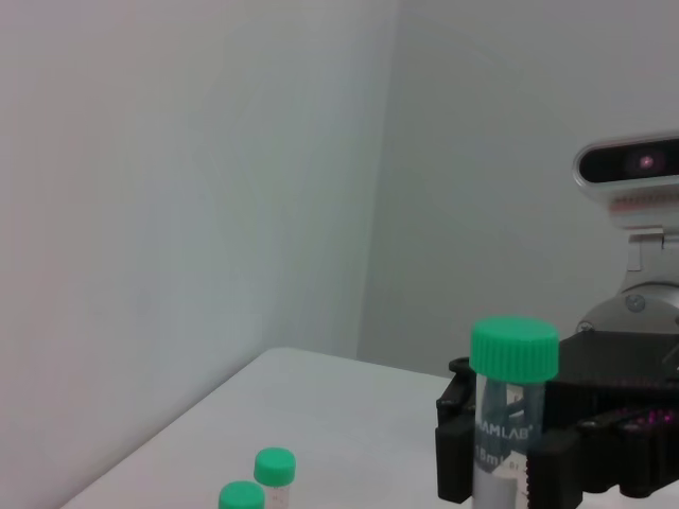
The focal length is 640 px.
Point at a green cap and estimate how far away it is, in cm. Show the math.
Position in the image: (274, 463)
Edge pixels: (255, 467), (295, 467)
Span in pixels = 295 − 255 = 40 px
Physical span ≈ 2.1 cm
Depth = focal length × physical span / span in pixels = 640 × 2.1 / 40 = 33.6 cm
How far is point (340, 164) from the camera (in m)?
0.931
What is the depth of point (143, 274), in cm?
54.9
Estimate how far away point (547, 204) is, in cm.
100.9
